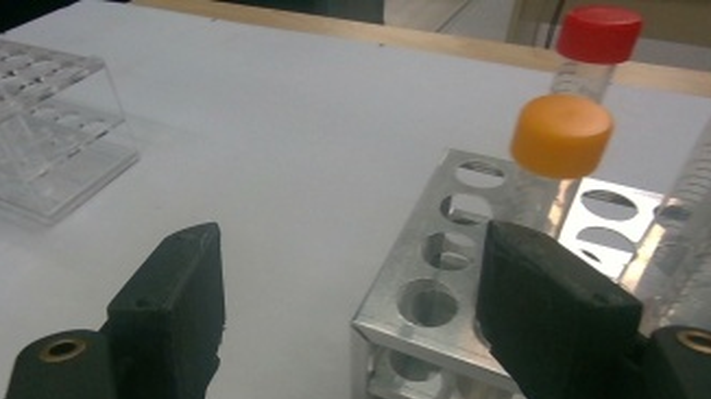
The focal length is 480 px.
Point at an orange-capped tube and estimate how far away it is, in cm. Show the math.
Position in the image: (563, 129)
Edges: (511, 146), (588, 174)
Size in pixels = √((588 − 511)² + (174 − 146)²) = 82 px
Physical size ≈ 1.9 cm
Distance = focal length × physical size ÷ size in pixels = 480 × 1.9 ÷ 82 = 11.1 cm
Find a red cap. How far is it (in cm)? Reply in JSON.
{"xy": [598, 33], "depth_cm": 13.2}
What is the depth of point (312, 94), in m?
0.392
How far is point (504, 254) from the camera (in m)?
0.091
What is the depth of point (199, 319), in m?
0.085
